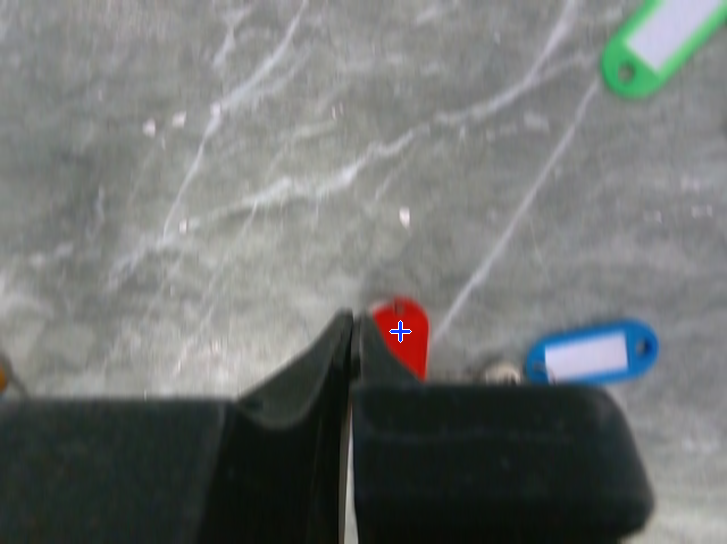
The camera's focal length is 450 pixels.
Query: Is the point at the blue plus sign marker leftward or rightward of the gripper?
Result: right
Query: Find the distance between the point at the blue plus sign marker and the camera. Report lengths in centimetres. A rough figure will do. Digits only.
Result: 16
